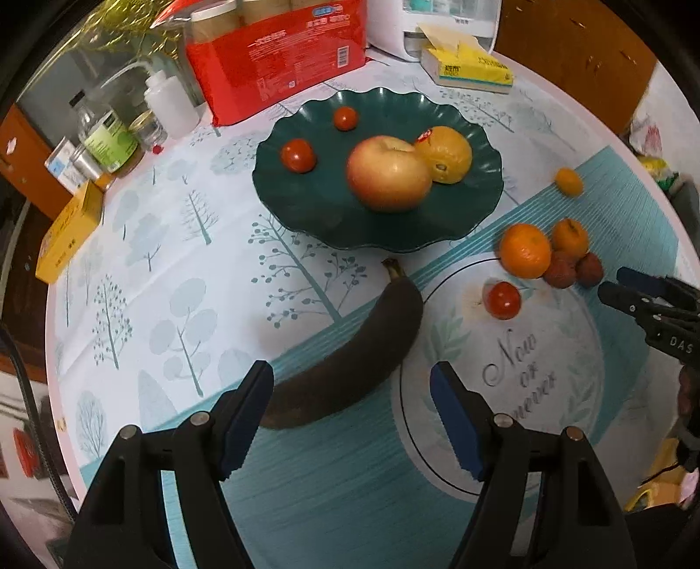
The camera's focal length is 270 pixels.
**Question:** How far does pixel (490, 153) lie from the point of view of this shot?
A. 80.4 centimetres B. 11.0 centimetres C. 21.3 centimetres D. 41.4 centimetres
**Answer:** C

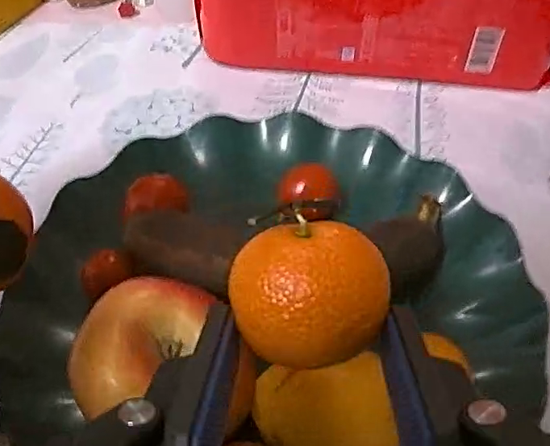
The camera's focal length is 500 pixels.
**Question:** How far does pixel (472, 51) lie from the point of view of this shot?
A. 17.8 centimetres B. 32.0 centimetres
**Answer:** B

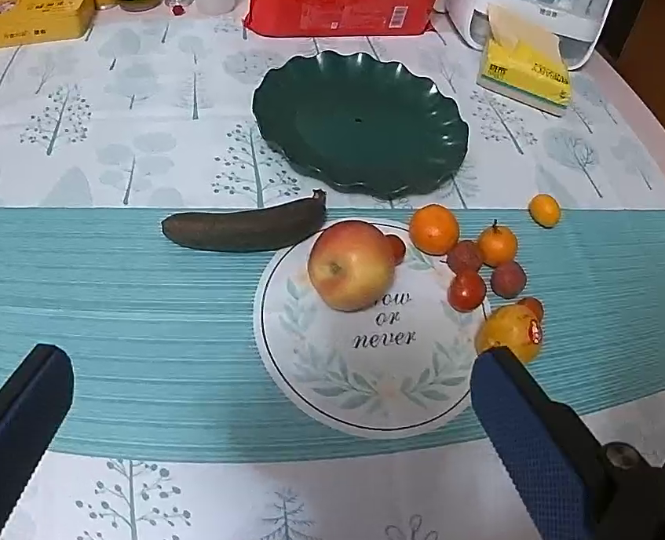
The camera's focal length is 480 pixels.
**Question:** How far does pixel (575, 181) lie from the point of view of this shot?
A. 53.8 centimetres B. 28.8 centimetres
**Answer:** A

